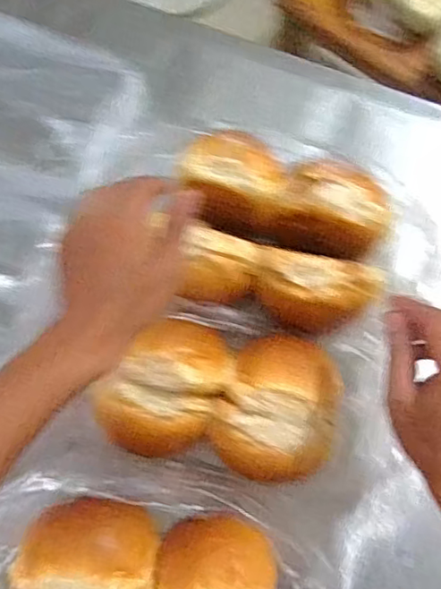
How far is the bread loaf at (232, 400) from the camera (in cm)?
54.4
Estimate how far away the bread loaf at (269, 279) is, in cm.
56.0
